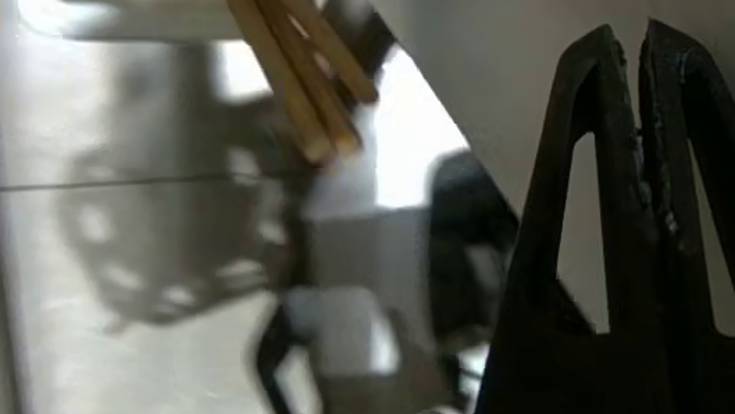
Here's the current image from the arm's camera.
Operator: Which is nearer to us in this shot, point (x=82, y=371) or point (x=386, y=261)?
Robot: point (x=386, y=261)
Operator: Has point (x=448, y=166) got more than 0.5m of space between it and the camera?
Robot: Yes
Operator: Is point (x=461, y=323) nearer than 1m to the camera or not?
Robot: Yes
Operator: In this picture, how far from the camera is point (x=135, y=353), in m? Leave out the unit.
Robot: 1.009
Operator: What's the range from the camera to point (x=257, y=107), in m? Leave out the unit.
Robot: 0.913
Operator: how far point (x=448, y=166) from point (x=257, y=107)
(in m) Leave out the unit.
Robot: 0.272
